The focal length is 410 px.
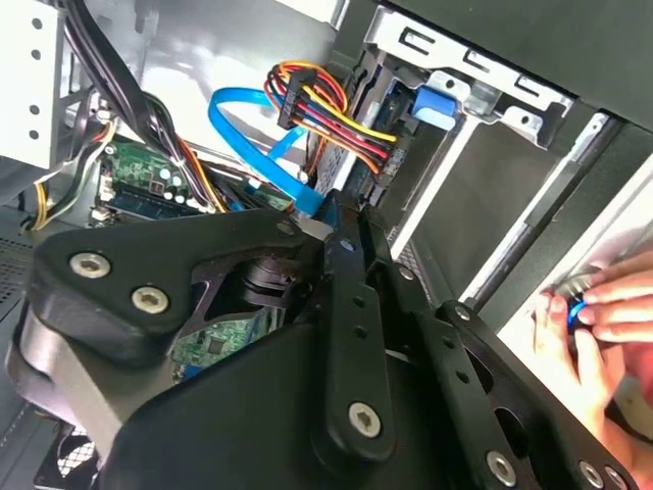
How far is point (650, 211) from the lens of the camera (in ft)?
1.24

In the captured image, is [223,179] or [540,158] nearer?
[540,158]

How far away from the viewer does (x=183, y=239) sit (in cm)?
8.7

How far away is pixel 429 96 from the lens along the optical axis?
0.16 meters

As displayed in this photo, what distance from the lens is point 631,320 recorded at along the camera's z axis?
357mm

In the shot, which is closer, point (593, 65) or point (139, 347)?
point (139, 347)

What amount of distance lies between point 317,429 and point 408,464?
0.058 ft

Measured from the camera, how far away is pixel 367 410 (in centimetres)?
6.4

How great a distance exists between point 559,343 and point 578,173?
0.30m

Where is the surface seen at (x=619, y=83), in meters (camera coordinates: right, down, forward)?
(0.105, -0.057, 0.142)

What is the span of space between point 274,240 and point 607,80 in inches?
5.18

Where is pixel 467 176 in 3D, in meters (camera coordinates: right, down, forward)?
(0.096, -0.045, 0.270)

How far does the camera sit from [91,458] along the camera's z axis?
33.4cm

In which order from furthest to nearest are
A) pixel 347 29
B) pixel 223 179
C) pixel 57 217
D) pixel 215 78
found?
1. pixel 57 217
2. pixel 215 78
3. pixel 223 179
4. pixel 347 29

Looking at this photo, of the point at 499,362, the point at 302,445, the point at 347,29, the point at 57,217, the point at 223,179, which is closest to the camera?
the point at 302,445

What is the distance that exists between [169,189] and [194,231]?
9.77 inches

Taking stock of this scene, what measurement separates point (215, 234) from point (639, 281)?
0.40m

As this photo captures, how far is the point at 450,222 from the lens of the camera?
0.902 feet

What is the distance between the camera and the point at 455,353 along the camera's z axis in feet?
0.29

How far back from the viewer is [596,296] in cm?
37.6

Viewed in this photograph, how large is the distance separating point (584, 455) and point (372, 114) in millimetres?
136

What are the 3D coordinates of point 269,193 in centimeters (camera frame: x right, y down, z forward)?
(-3.9, -3.6, 29.1)

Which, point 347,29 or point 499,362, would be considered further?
point 347,29
